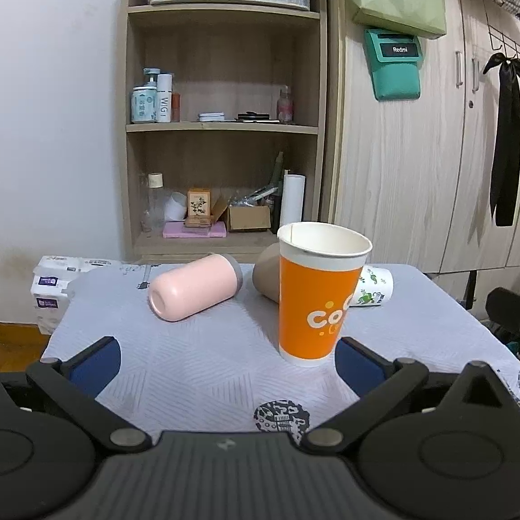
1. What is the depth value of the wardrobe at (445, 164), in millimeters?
Estimated at 727 mm.
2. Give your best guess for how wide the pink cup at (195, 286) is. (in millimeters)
Something like 62 mm.
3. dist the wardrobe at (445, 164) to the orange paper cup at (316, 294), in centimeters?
About 72.9 cm.
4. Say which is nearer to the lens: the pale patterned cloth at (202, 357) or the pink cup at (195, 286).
I'd say the pale patterned cloth.
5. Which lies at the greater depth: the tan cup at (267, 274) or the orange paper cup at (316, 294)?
The tan cup, I'd say.
